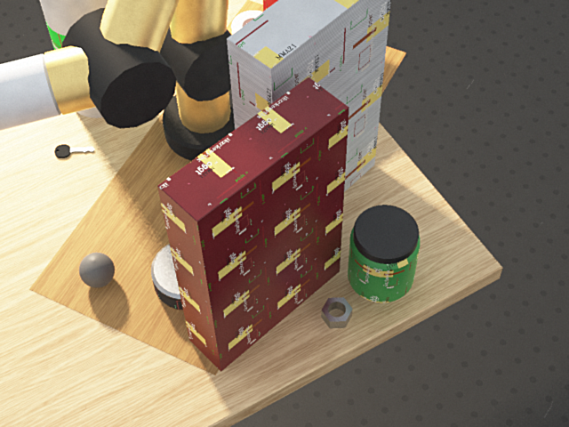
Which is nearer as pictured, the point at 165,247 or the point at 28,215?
the point at 165,247

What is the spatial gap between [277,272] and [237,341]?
0.322ft

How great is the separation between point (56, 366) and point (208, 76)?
38.6 centimetres

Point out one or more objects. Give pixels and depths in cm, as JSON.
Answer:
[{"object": "box", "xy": [259, 221], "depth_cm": 93.4}, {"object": "ball", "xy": [97, 269], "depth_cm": 113.2}]

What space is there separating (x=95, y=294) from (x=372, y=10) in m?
0.47

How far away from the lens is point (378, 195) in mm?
1238

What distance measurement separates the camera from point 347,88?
1.07m

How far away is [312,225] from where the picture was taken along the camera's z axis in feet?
3.38

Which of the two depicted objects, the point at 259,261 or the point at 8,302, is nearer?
the point at 259,261

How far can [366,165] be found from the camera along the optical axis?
4.090 ft

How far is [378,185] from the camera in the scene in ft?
4.09

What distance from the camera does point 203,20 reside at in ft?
3.61

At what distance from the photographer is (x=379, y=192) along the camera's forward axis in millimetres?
1241

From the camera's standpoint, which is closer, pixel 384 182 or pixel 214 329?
pixel 214 329

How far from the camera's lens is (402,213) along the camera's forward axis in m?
1.10

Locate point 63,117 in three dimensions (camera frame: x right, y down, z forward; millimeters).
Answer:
(-307, -133, 1324)

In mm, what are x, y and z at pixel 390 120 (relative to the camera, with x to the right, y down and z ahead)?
(254, -222, 2282)

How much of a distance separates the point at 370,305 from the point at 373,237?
10.5cm
